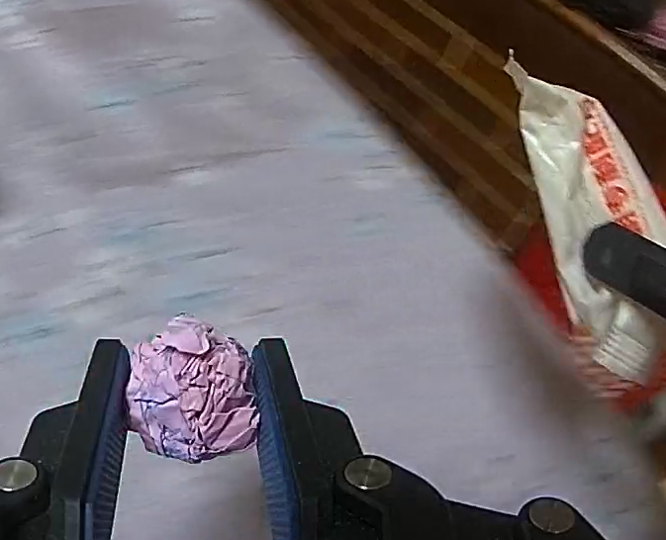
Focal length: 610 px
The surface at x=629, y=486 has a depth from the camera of 292 mm.
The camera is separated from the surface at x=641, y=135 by 651 mm.
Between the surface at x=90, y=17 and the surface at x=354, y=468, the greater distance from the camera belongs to the surface at x=90, y=17.
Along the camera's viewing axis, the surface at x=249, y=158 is 351 mm out.
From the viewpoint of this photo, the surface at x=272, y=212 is 327 mm away.
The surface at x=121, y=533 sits 187 mm from the camera.
